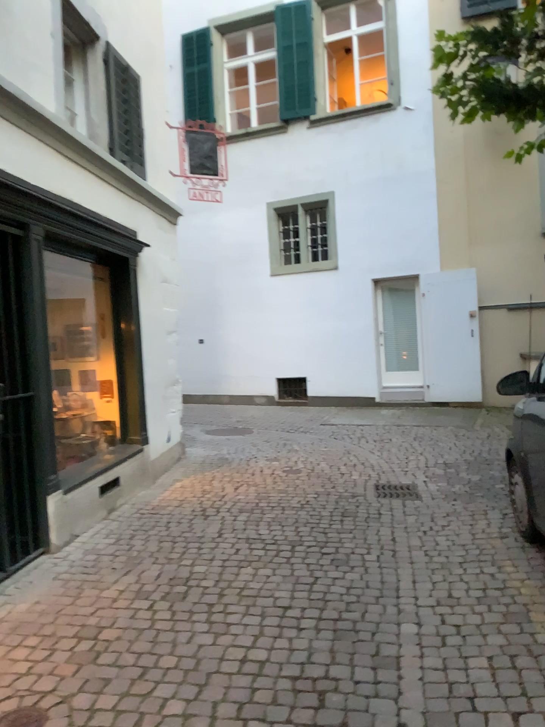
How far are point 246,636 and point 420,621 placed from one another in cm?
83

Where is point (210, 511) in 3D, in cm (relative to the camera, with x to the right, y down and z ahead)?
(-49, 123, 477)

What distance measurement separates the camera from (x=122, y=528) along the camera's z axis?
4.39m

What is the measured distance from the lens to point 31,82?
13.6 feet

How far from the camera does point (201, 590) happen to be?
10.9 feet

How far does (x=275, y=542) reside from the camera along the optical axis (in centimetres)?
406

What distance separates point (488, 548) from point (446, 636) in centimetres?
117

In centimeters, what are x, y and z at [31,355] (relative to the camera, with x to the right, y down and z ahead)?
(-162, 0, 406)

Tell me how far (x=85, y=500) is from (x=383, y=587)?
7.72 ft

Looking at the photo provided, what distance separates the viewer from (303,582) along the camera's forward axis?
3395 mm

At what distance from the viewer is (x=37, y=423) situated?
13.5 feet

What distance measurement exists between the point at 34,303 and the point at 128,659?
2411mm

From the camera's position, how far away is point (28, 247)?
404 cm

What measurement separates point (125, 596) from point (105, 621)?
0.93ft

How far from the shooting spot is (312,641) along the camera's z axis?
273 cm

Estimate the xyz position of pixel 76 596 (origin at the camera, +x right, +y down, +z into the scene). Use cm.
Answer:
(-106, 131, 327)

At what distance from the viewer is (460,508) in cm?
459
